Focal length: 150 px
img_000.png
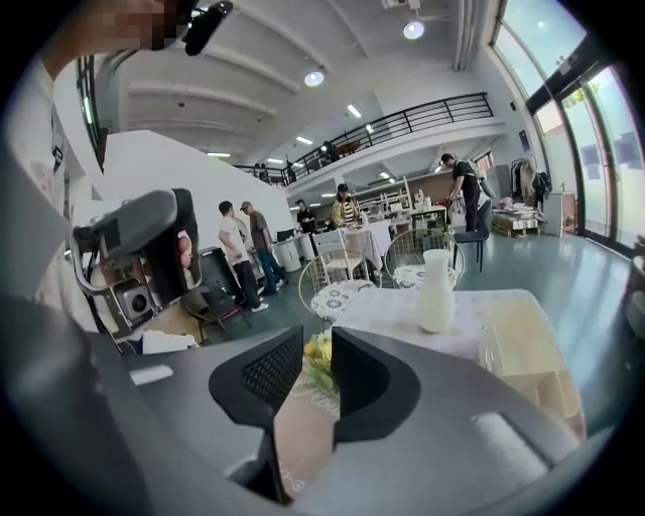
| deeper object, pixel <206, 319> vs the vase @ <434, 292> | Pixel <206, 319>. |
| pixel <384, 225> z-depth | 2.10 m. |
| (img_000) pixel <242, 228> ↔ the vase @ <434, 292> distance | 3.40 m. |
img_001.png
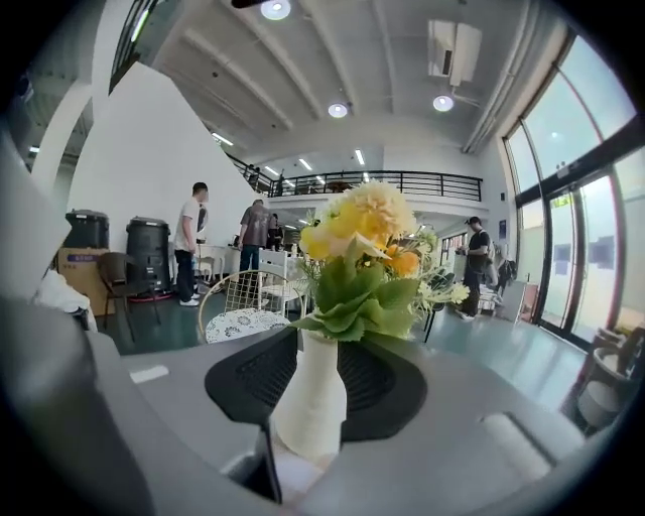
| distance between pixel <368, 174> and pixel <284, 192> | 3.77 m. |
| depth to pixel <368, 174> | 5.00 m. |
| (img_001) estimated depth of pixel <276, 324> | 0.77 m. |
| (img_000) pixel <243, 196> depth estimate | 3.08 m. |
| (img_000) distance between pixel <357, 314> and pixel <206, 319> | 1.42 m. |
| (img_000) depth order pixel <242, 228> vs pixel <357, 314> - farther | Pixel <242, 228>. |
